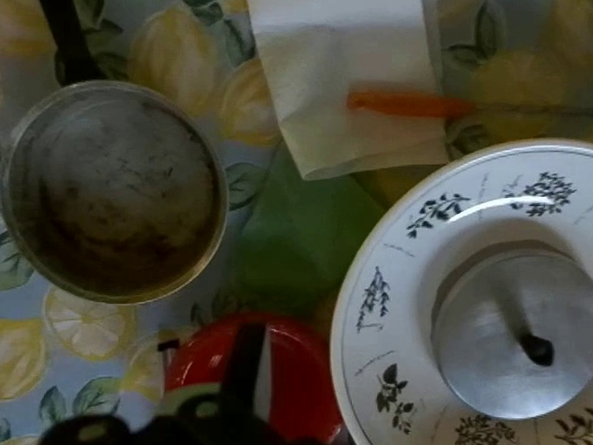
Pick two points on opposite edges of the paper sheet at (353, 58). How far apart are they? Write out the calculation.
True size ≈ 14.2 cm
Edges: (262, 62), (440, 56)
Size in the image = √((440 - 262)² + (62 - 56)²) = 178 px
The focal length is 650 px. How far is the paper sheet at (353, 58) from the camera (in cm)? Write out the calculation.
Depth = focal length × true size / size in the image = 650 × 14.2 / 178 = 51.9 cm
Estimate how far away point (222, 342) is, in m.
0.527
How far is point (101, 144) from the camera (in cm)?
50.7
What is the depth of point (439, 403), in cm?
57.0
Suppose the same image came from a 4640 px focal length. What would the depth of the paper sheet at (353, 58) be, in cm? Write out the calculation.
Depth = focal length × true size / size in the image = 4640 × 14.2 / 178 = 370.2 cm
